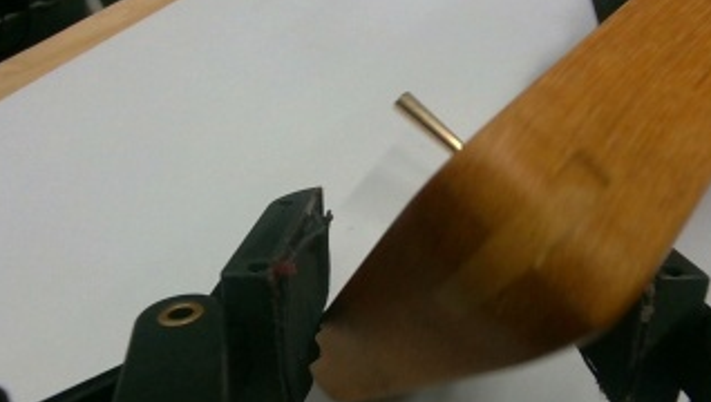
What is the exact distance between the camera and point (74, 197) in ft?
0.739

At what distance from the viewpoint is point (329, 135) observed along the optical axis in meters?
0.233

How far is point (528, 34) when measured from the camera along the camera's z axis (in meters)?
0.274

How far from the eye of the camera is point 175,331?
6.6 cm

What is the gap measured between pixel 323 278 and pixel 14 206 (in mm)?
193

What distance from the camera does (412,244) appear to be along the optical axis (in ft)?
0.220

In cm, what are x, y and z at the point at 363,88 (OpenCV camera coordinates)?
(0.5, -5.9, 25.7)

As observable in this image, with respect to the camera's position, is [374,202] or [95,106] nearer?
[374,202]

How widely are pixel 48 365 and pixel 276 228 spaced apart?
0.130m

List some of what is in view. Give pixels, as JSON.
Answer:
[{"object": "pin", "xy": [428, 119]}]

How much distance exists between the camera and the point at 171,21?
0.341 metres

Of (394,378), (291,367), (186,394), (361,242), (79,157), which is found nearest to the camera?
(186,394)

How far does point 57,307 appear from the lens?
0.184 m

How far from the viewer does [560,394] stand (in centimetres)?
13.6

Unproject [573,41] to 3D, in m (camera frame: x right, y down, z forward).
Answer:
(0.122, -0.090, 0.264)

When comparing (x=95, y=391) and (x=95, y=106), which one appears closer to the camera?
(x=95, y=391)

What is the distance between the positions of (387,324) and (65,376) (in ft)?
0.414

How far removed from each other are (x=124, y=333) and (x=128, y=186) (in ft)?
0.256
